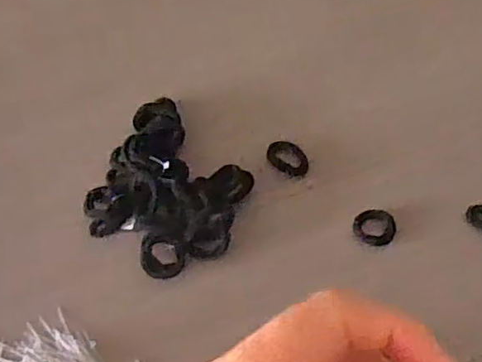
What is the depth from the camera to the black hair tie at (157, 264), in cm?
51.5
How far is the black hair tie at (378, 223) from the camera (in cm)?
54.9
